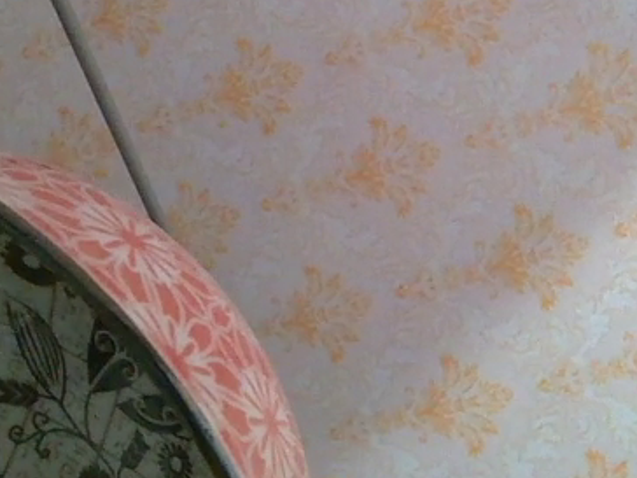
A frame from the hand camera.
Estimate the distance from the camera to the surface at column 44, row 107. Around 438 mm.
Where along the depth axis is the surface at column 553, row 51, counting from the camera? It's roughly 379 mm from the lens.
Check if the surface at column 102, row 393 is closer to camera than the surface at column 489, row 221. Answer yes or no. Yes.
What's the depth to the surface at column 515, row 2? That's 382 mm.
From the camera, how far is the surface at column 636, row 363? That's 376 mm.
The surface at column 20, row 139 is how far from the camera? Looks like 440 mm.
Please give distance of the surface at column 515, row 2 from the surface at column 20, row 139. Around 315 mm, point to point.
